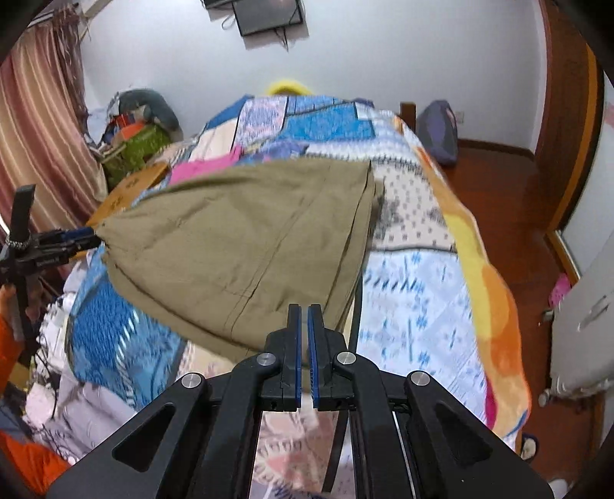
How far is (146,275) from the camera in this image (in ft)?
0.71

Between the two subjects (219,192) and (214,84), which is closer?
(219,192)

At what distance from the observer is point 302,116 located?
65.3 centimetres

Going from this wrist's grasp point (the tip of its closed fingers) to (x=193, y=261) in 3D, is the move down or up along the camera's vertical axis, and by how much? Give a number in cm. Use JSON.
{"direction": "up", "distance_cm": 3.0}

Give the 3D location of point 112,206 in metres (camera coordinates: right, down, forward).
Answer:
(-0.752, -0.195, 0.718)

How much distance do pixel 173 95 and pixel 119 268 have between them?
181.9 cm

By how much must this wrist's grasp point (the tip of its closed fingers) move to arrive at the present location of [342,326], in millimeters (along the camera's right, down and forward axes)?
(36, 26, 70)

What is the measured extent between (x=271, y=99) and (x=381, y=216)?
72.7cm

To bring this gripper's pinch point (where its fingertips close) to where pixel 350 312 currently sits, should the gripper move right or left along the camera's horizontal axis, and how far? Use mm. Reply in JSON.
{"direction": "right", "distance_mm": 46}

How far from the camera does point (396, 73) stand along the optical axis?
1.13m

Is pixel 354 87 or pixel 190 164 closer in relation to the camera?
pixel 190 164

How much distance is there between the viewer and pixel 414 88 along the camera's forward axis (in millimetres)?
1188

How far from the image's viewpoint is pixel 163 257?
0.23 metres

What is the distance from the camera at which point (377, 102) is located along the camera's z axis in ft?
4.36

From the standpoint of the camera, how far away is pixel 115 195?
0.79 m

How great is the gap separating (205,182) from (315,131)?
1.131ft

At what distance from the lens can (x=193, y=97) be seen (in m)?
1.36

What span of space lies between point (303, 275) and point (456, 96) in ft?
6.11

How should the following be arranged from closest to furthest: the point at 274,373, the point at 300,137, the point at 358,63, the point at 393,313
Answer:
the point at 274,373
the point at 393,313
the point at 300,137
the point at 358,63

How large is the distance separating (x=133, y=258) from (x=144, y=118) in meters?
1.76

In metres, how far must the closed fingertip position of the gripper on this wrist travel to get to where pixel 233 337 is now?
0.08

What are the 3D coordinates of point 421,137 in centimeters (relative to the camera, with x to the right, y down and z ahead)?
(79.3, -76.6, 125.5)

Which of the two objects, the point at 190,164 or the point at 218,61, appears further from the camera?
the point at 218,61

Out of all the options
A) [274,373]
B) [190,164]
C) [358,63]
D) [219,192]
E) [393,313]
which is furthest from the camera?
[358,63]

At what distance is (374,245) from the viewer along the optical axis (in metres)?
0.27

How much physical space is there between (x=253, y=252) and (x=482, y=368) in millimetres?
259

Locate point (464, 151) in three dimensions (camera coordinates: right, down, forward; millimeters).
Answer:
(1276, -802, 1370)
